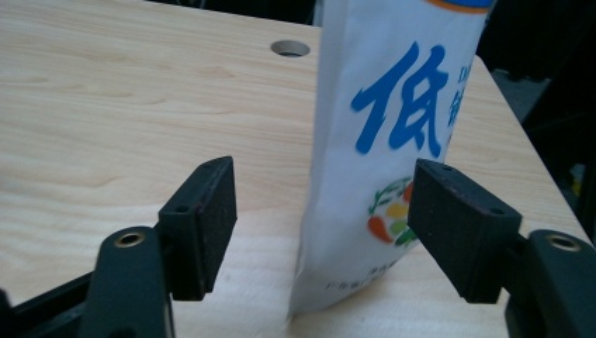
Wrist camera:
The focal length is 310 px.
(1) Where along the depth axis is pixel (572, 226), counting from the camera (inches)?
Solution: 9 in
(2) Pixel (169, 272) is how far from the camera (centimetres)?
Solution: 7 cm
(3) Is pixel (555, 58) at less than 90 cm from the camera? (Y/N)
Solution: N
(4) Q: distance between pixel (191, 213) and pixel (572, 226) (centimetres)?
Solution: 27 cm
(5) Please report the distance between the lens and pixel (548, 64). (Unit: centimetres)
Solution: 167 cm
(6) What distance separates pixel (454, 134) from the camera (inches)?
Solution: 11 in
